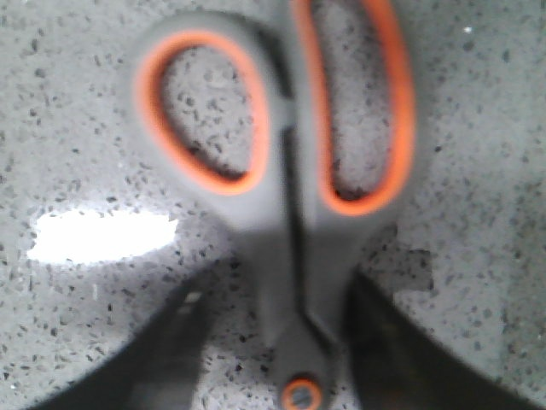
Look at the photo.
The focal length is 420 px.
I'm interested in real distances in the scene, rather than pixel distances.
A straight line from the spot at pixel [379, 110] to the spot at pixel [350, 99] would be 0.9 cm long.
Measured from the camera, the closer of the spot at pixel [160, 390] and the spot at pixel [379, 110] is the spot at pixel [160, 390].
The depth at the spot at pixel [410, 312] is 13.2 cm.
